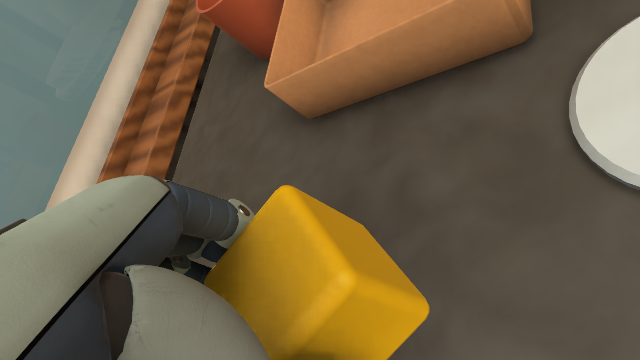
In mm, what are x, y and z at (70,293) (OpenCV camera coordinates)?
(-39, 18, 64)

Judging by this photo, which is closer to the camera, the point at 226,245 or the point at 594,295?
the point at 226,245

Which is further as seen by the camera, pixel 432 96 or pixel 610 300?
pixel 432 96

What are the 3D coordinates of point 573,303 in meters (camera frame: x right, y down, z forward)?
(0.119, 0.058, 0.194)

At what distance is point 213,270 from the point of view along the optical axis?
0.145 m

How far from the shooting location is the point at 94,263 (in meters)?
0.073

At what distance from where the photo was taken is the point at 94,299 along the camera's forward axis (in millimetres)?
67

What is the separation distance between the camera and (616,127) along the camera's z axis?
20.4 cm

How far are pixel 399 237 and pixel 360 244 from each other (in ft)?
0.459

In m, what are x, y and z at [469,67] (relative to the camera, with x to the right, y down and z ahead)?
(0.105, -0.079, 0.291)

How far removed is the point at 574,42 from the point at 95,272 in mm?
277

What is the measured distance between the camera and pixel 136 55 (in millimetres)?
761

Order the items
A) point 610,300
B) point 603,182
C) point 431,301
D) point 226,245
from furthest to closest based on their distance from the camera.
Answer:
point 431,301
point 603,182
point 610,300
point 226,245

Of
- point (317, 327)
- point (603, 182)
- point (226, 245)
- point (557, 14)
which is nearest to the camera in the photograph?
point (317, 327)

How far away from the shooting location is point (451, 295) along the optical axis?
0.233 metres

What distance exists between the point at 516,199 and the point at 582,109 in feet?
0.189

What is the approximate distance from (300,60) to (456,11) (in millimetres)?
177

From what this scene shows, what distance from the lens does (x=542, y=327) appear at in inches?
7.80

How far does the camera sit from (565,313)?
7.65 inches

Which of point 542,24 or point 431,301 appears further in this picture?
point 542,24

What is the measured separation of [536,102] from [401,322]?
18.1 cm

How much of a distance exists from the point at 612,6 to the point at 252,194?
308 mm

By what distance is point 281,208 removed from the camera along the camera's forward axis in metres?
0.134
